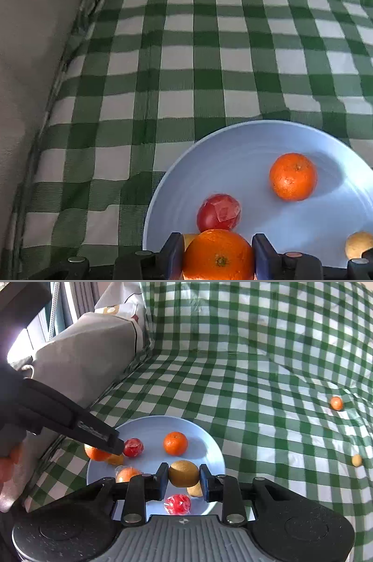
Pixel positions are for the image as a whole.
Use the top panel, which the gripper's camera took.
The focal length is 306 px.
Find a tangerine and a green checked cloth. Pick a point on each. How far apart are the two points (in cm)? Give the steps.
Tangerine: at (293, 177), depth ≈ 22.5 cm
Green checked cloth: at (270, 36), depth ≈ 32.4 cm
Gap across the image ≈ 15.6 cm
Depth gap = 32.4 - 22.5 = 9.9 cm
Straight-line distance = √(gap across the image² + depth gap²) = √(15.6² + 9.9²) = 18.5 cm
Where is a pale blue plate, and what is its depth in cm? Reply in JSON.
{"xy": [228, 147], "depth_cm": 24.0}
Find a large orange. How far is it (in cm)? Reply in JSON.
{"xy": [219, 265], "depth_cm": 12.5}
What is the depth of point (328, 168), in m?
0.248
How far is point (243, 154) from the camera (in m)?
0.244
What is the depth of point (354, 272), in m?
0.085
